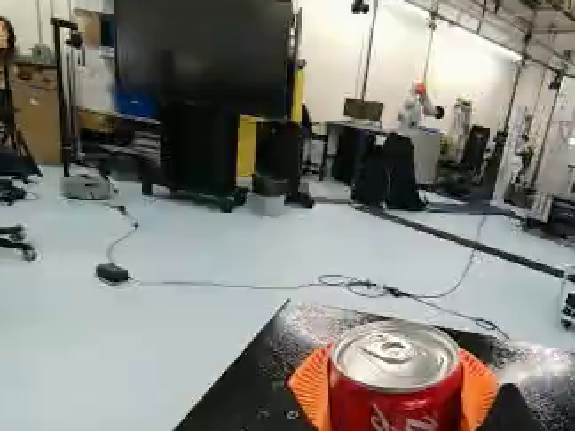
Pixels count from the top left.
Operator: Work out how far the point at (352, 250) is from the camera's viewpoint. Round it.
Robot: 3.7 meters
Operator: Give me the range from the camera to the point at (401, 261). Round it.
Robot: 3.5 meters
Operator: At what distance from the camera does the point at (270, 31) appear? Round it.
Robot: 3.9 meters
Operator: How distant is the point at (401, 261) from the point at (352, 250)? Round it.
Robot: 0.4 meters
Operator: Who's farther from the camera here, the point at (94, 123) or the point at (355, 116)?
Robot: The point at (355, 116)
Operator: How far does the camera sit from the point at (47, 117)? Round it.
Robot: 5.6 meters
